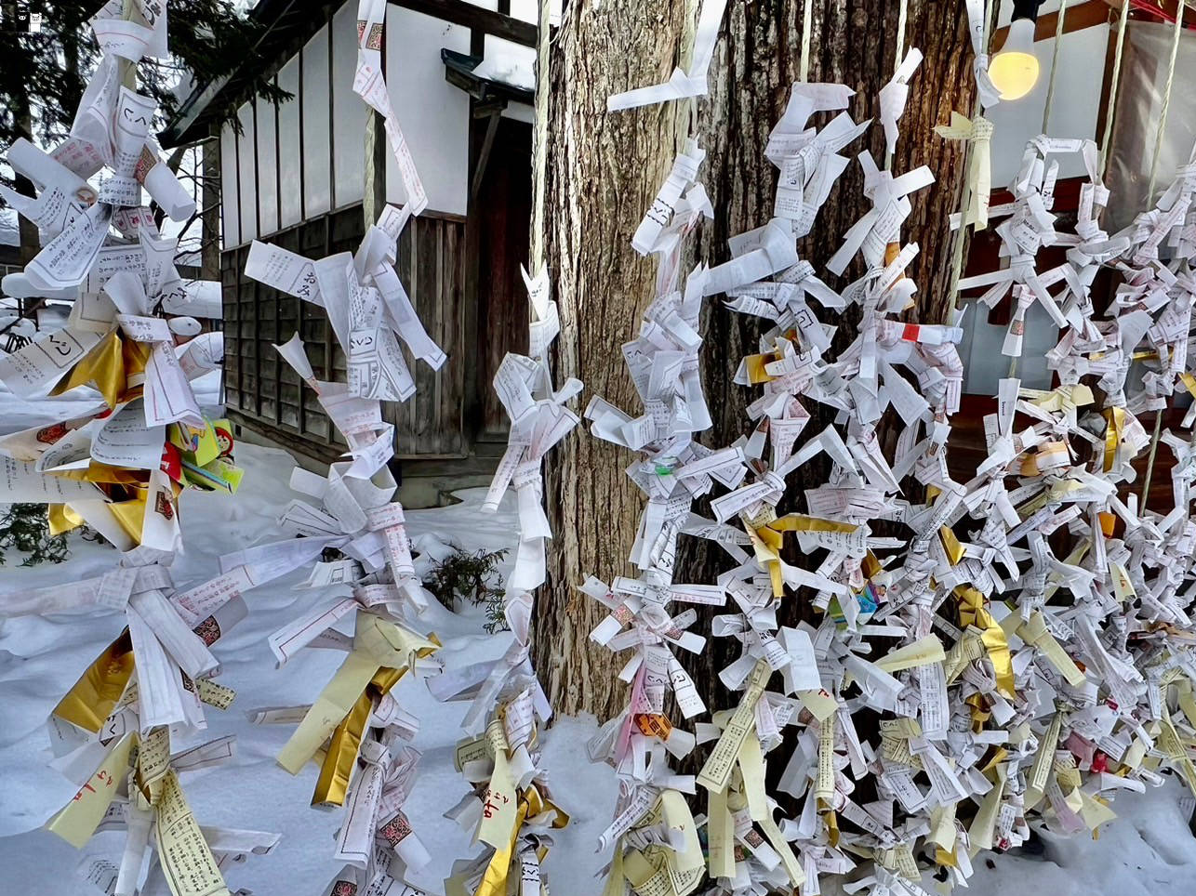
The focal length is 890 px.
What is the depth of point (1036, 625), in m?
1.296
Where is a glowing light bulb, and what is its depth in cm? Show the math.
Pixel: (1016, 62)
Opposite edges: (1008, 99), (1025, 18)
Size in pixels = √((1025 − 1008)² + (99 − 18)²) = 83 px
Real size ≈ 11.0 cm
Distance from the camera = focal length × real size / size in pixels = 890 × 11.0 / 83 = 118.0 cm
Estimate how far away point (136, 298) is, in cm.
76.3
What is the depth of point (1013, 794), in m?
1.357
